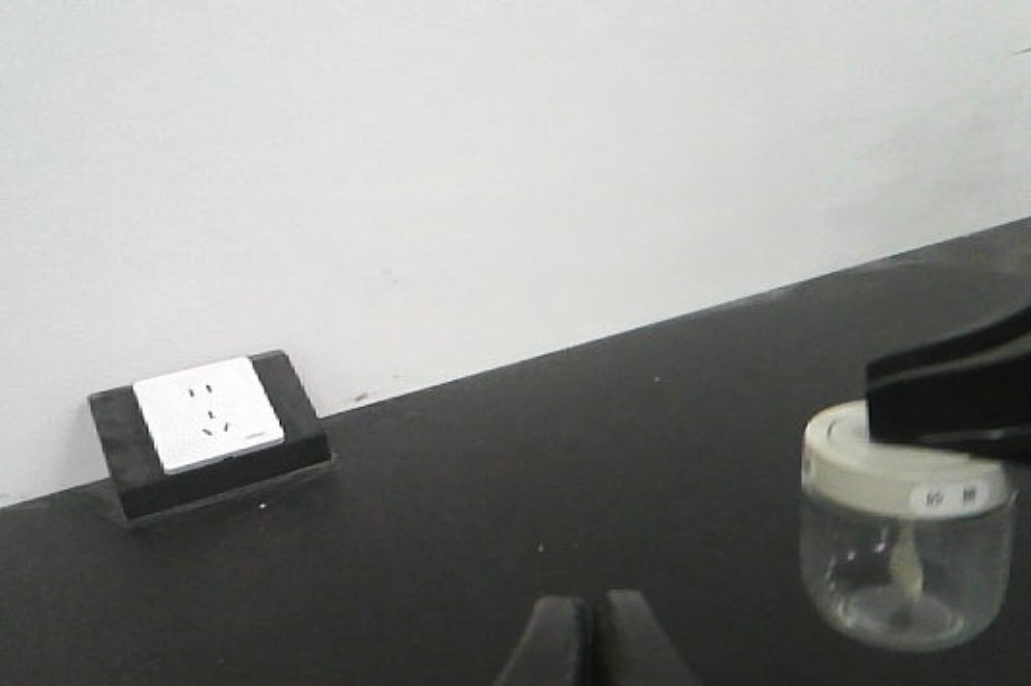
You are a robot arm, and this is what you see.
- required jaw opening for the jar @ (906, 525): 0.076 m
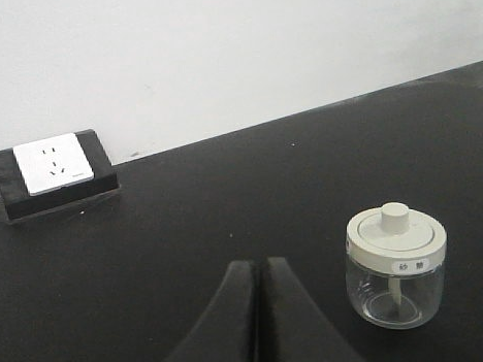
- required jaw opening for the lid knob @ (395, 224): 0.021 m
